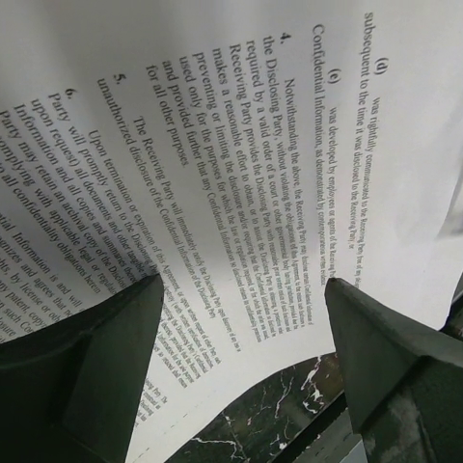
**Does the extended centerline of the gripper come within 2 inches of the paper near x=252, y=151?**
yes

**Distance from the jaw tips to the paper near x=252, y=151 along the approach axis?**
roughly 4.0 centimetres

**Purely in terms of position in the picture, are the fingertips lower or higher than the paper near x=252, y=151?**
lower

